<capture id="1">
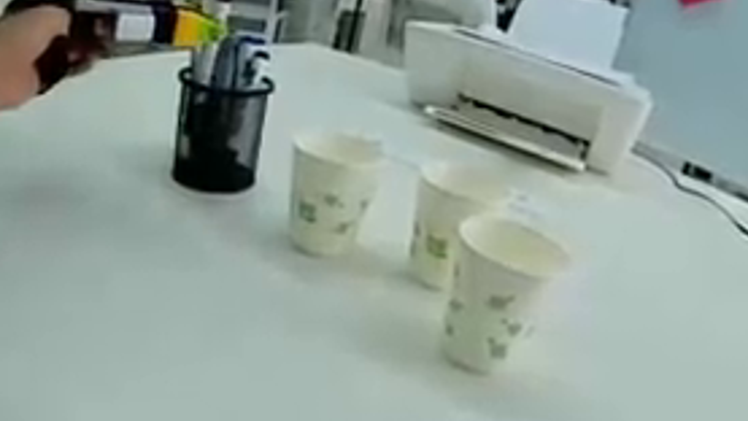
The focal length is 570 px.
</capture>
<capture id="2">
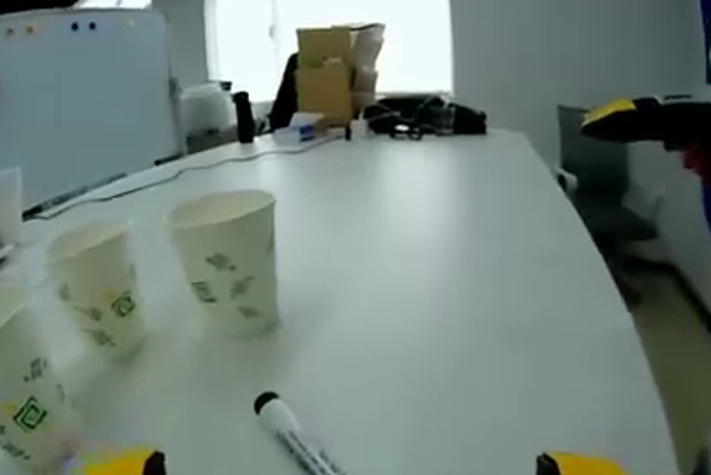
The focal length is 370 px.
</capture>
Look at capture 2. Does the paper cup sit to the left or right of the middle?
left
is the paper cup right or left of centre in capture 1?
right
